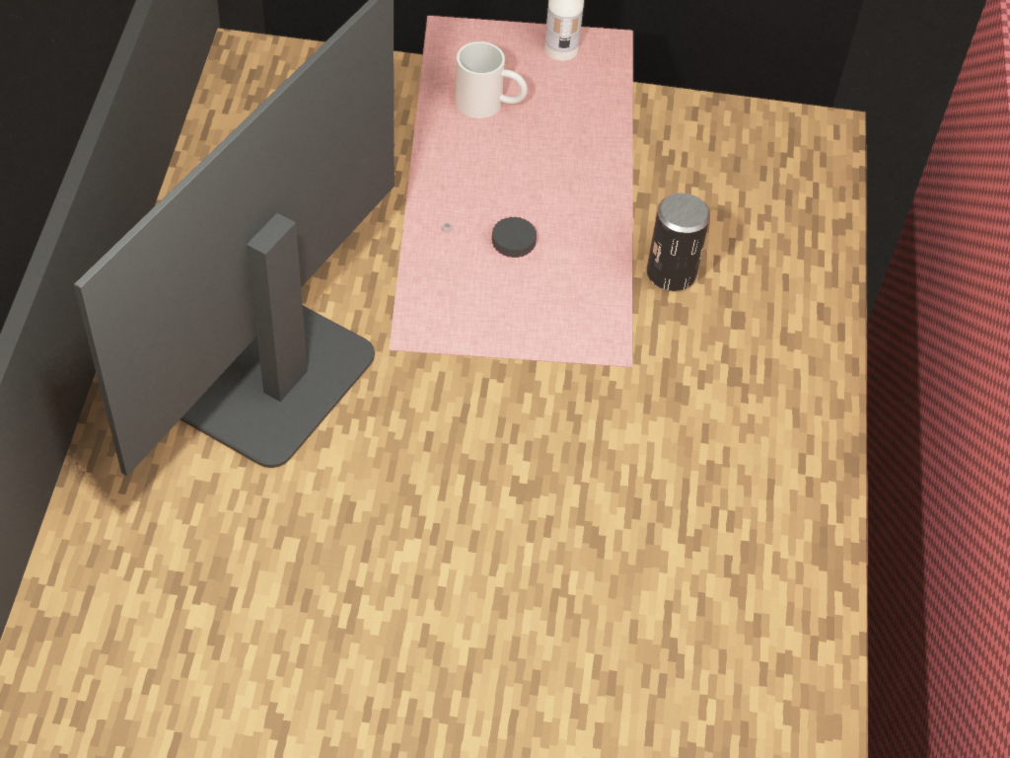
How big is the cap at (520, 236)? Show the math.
True size ~ 5.7 cm
Opposite edges: (492, 236), (536, 236)
Size in the image = 536 - 492 = 44 px
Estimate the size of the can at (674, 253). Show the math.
True size ~ 12.9 cm
Opposite edges: (667, 289), (688, 194)
Size in the image = sqrt((688 - 667)**2 + (289 - 194)**2) = 97 px
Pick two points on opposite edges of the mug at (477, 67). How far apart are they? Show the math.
True size ~ 10.0 cm
Opposite edges: (466, 44), (498, 110)
Size in the image = sqrt((498 - 466)**2 + (110 - 44)**2) = 73 px
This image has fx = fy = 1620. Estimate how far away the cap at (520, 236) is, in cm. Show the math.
Distance = focal length * true size / size in the image = 1620 * 5.7 / 44 = 209.9 cm
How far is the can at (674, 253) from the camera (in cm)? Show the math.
Distance = focal length * true size / size in the image = 1620 * 12.9 / 97 = 215.4 cm
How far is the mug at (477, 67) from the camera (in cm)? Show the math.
Distance = focal length * true size / size in the image = 1620 * 10.0 / 73 = 221.9 cm
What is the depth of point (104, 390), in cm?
162.2
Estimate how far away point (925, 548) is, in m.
2.068
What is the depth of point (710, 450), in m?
1.950
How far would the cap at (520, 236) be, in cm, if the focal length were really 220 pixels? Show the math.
Distance = focal length * true size / size in the image = 220 * 5.7 / 44 = 28.5 cm
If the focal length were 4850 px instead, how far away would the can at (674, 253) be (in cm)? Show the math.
Distance = focal length * true size / size in the image = 4850 * 12.9 / 97 = 645.0 cm
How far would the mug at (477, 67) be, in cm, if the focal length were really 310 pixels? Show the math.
Distance = focal length * true size / size in the image = 310 * 10.0 / 73 = 42.5 cm
